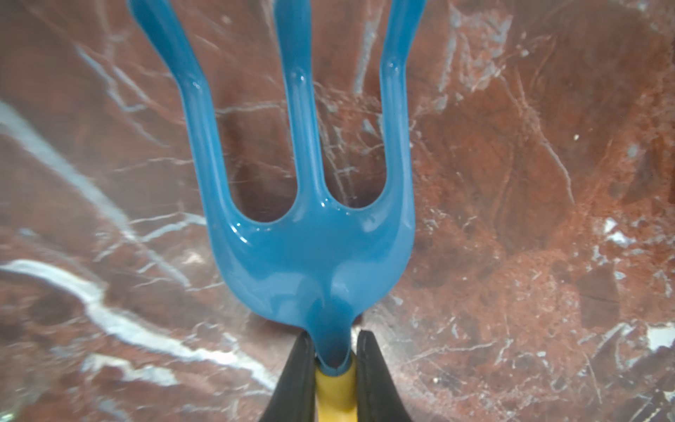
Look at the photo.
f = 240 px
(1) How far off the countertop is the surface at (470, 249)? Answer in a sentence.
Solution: It's 0.000 m up.
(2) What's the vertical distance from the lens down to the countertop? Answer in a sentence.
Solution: The camera is at 0.092 m.
